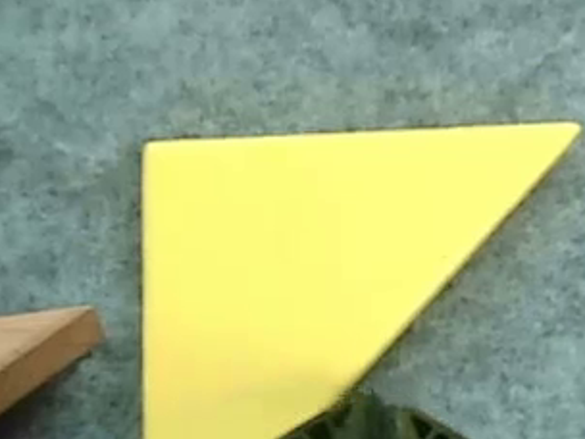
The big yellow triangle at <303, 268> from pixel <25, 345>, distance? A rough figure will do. Around 0.04 m.
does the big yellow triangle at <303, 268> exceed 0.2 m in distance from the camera No.
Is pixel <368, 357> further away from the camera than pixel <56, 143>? No.
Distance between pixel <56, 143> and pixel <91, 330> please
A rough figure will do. They're about 0.03 m apart.
